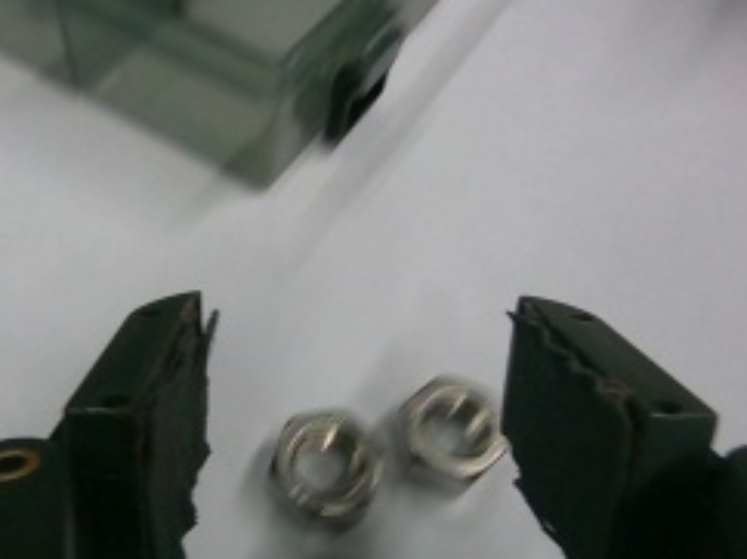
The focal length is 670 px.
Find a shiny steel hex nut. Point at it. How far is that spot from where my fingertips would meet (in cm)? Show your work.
Where the fingertips would meet: at (353, 369), depth ≈ 11.4 cm
Shiny steel hex nut: at (449, 409), depth ≈ 14.4 cm
Ahead = object depth − fingertip depth = 14.4 − 11.4 = 3.0 cm
Right of the fingertips ≈ 2.3 cm
Down from the fingertips ≈ 1.1 cm
Straight-line distance = √(ahead² + right² + down²) = √(3.0² + 2.3² + 1.1²) = 3.9 cm
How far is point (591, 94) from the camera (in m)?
0.21
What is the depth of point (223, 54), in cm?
14.7
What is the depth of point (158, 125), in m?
0.18
